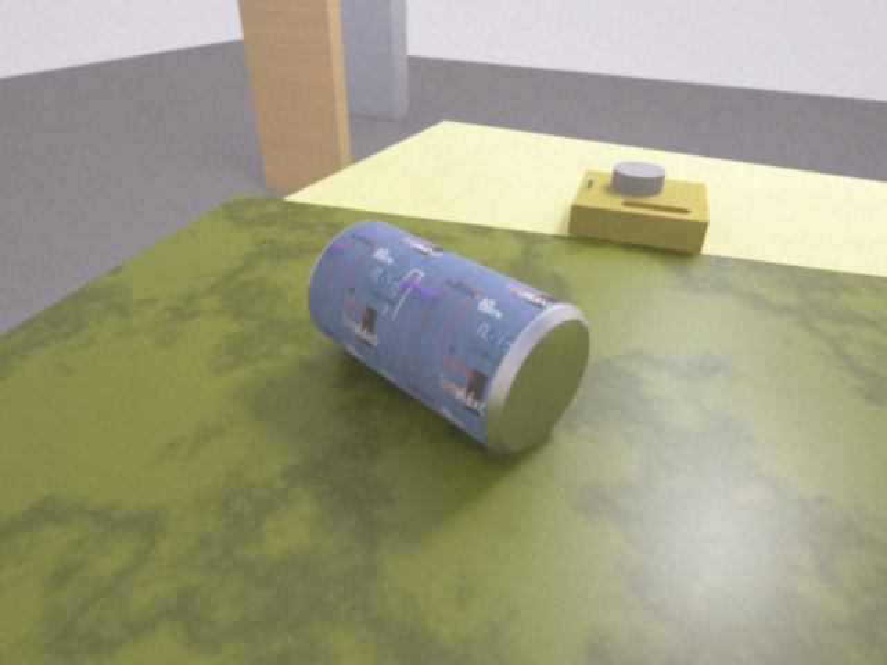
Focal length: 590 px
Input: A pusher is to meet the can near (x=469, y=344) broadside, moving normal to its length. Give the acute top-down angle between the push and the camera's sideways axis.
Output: ~45 deg
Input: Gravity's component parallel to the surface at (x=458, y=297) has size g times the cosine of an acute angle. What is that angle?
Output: ~67 deg
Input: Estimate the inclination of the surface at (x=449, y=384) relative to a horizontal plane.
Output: ~80 deg
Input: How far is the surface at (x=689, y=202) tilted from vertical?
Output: ~88 deg
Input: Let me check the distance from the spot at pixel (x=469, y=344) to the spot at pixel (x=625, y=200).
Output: ~11 inches
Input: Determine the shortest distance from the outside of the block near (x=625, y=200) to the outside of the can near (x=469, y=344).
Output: ~6 inches
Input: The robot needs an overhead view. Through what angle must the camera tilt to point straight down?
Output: ~57 deg
